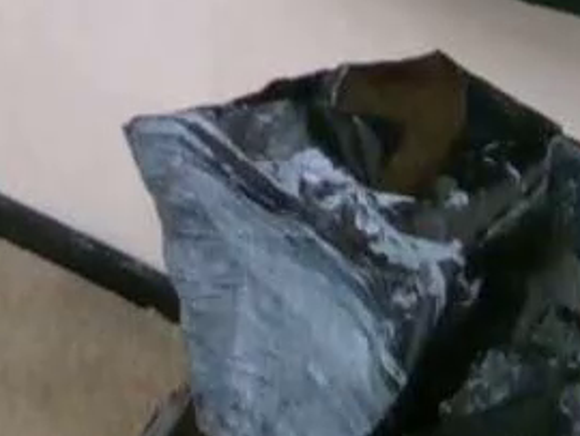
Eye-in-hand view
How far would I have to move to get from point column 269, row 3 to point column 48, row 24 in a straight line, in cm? 22.0 cm
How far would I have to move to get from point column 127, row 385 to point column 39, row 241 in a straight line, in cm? 16.9 cm
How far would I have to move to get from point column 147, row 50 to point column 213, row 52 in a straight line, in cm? 6.2 cm
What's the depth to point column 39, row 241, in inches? 30.2 in
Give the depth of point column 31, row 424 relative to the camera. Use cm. 67.8 cm
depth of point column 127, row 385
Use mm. 712 mm
